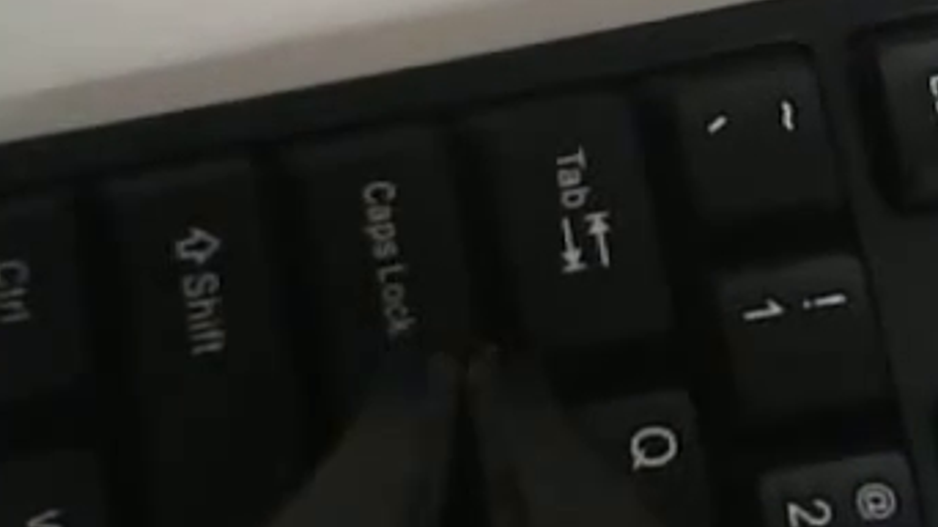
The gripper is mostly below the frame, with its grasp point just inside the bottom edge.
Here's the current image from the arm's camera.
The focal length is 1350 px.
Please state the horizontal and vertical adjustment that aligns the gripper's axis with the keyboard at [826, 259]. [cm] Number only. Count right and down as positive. (3.6, -1.7)
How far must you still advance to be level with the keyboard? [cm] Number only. 1.8
